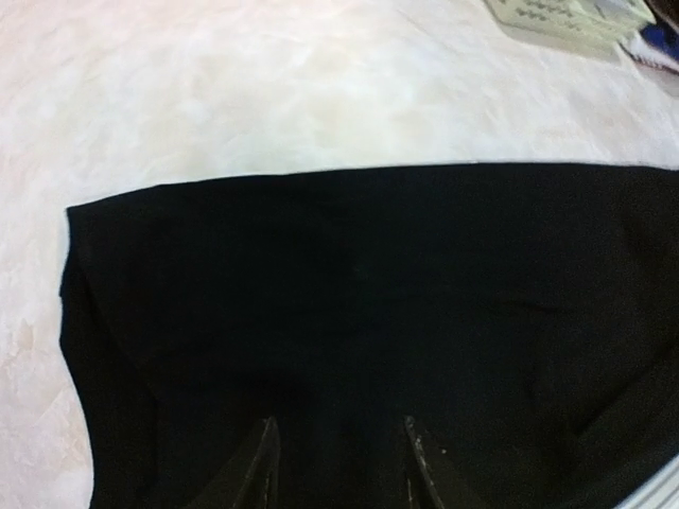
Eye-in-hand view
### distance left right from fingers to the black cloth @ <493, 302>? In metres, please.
right 0.098

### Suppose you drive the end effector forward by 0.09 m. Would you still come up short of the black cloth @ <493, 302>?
Yes

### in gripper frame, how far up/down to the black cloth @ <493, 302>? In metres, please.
down 0.032

